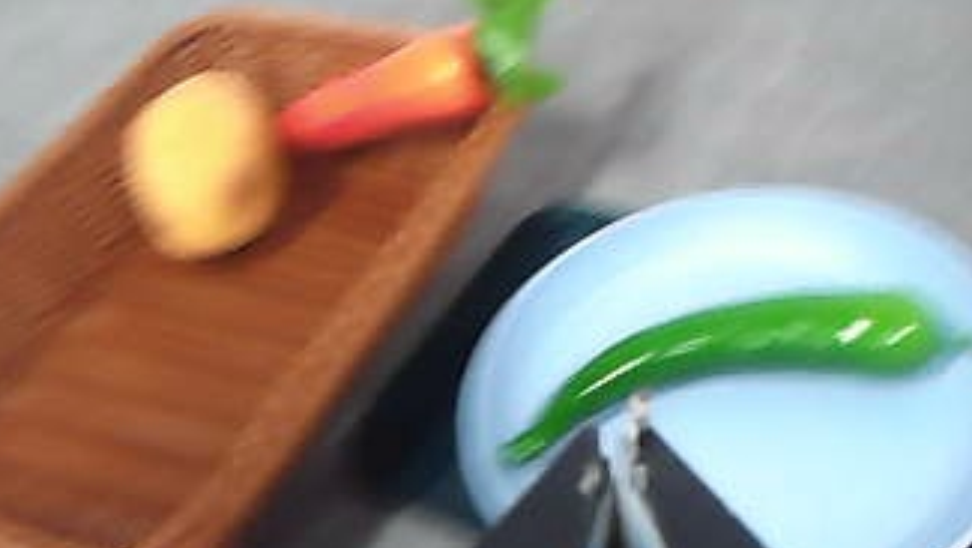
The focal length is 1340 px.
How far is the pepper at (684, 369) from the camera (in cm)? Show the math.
Physical span ≈ 14.2 cm
Edges: (548, 401), (935, 312)
Span in pixels = √((935 − 548)² + (401 − 312)²) = 397 px
Distance from the camera = focal length × physical span / span in pixels = 1340 × 14.2 / 397 = 47.9 cm
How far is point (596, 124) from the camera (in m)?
0.639
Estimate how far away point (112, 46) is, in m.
0.750
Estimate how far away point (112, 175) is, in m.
0.586
